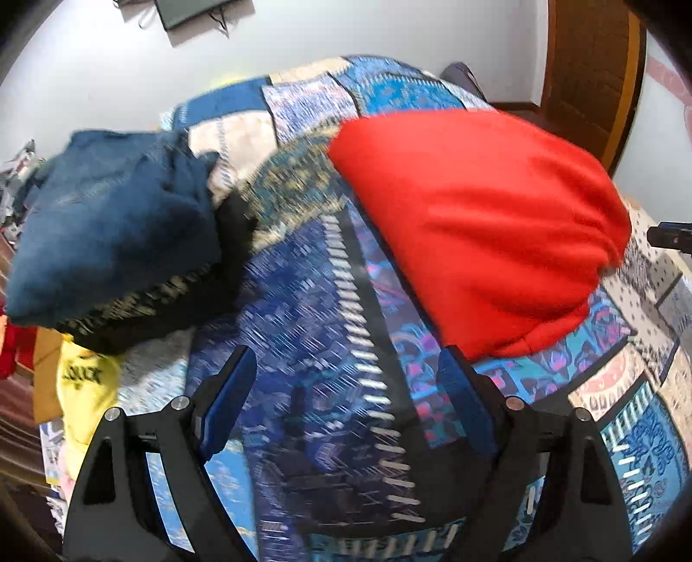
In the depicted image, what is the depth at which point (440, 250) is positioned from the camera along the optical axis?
139 mm

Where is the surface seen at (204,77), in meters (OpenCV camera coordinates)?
(-0.678, -0.967, 0.858)

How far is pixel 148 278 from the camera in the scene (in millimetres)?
172

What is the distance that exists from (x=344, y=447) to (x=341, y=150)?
0.731 feet

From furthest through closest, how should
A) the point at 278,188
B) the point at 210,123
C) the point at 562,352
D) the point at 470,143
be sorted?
the point at 210,123 > the point at 278,188 > the point at 470,143 > the point at 562,352

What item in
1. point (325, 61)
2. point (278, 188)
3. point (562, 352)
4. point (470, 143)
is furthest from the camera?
point (325, 61)

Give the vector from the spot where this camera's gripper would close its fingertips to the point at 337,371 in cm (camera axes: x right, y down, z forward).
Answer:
(-0.5, 2.1, 2.4)

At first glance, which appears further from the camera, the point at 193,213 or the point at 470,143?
the point at 470,143

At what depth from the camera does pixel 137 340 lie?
246 mm

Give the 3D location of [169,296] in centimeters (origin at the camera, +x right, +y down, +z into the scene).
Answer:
(-16.9, 1.7, 21.4)

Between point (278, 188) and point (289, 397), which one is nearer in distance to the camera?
point (289, 397)

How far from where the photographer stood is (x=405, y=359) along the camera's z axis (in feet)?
0.490

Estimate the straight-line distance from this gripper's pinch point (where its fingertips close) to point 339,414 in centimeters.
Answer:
4.2

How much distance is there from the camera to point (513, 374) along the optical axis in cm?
12.1

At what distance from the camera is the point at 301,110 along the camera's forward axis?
45.4cm

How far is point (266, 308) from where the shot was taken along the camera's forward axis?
0.713 feet

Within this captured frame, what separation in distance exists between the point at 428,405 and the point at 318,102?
54.9cm

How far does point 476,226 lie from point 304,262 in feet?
0.470

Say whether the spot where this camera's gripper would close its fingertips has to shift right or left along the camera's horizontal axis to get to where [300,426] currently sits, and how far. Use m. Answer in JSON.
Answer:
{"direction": "left", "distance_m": 0.027}

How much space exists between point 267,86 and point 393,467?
2.317 ft

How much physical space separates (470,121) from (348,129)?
0.116 metres

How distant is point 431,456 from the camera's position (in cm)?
10.2

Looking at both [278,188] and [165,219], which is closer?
[165,219]

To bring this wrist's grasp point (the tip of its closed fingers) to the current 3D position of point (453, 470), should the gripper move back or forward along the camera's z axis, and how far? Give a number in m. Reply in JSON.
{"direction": "back", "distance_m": 0.038}

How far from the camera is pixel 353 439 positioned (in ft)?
0.404

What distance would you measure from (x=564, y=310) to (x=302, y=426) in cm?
18.0

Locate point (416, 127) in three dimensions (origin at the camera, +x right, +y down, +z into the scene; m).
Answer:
(0.059, -0.125, 0.188)
